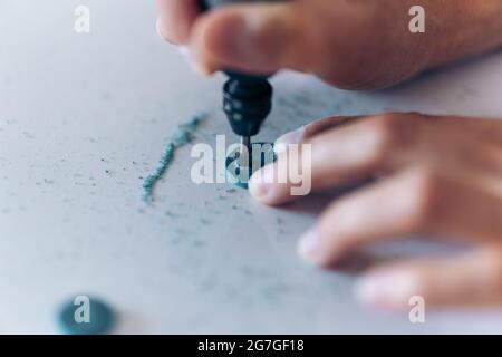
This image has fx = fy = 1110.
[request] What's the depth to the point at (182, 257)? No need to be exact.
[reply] around 40 cm
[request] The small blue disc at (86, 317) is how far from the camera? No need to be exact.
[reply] around 38 cm
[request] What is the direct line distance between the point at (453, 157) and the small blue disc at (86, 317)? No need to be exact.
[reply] around 14 cm
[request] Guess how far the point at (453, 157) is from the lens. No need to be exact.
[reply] around 40 cm
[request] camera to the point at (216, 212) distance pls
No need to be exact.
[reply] around 42 cm
